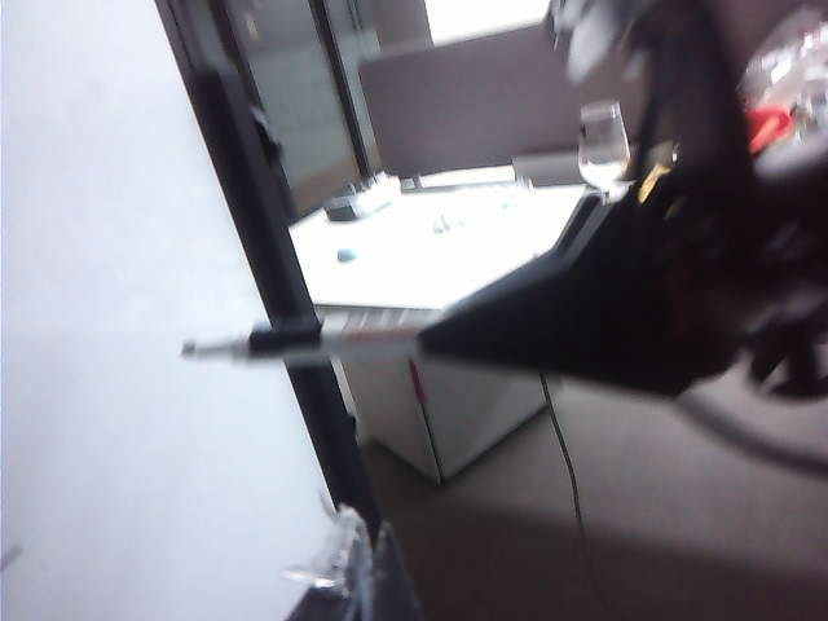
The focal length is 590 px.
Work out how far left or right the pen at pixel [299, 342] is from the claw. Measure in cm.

3.8 cm left

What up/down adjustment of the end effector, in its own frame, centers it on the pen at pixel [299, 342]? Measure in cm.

3.6 cm down

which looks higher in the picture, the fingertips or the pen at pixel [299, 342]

the pen at pixel [299, 342]

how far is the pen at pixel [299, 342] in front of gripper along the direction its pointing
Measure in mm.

119 mm

